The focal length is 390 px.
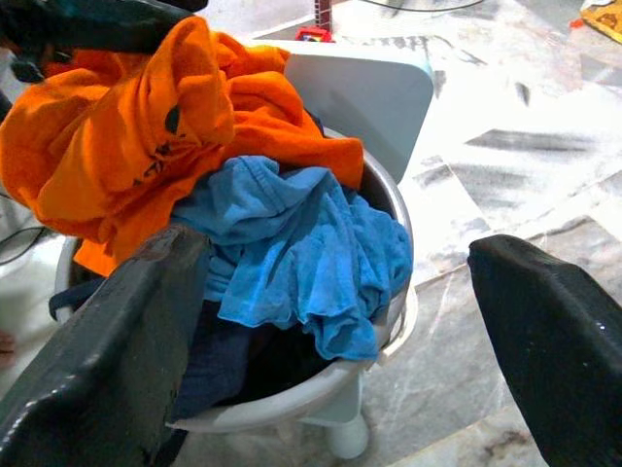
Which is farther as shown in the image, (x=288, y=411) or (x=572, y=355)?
(x=288, y=411)

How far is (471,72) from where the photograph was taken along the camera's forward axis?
51.13 inches

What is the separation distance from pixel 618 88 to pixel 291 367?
1425 millimetres

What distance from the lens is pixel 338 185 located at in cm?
33.6

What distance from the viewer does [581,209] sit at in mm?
979

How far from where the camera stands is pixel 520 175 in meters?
1.052

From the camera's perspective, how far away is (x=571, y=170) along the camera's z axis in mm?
1049

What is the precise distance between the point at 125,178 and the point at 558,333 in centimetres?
23.5

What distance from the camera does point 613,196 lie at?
995mm

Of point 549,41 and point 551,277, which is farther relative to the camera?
point 549,41

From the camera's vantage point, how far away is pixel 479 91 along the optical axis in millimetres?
1243

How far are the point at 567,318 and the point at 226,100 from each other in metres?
0.217

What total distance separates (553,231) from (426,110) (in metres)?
0.714

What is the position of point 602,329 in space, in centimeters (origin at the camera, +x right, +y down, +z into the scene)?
(4.6, 1.5, 6.1)

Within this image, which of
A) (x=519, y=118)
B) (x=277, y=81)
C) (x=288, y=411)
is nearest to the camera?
(x=288, y=411)

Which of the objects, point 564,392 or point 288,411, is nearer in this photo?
point 564,392

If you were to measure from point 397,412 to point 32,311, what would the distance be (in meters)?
0.882

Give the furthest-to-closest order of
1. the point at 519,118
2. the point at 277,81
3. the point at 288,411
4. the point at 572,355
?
the point at 519,118 > the point at 277,81 > the point at 288,411 > the point at 572,355

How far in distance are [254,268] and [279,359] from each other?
0.261 ft

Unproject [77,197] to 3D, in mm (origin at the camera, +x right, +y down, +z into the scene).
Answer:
(-145, -22, 246)

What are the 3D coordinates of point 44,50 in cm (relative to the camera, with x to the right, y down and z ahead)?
(-14.4, -9.8, 21.3)

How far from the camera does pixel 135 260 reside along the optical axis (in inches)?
3.04

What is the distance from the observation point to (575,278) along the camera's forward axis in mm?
72
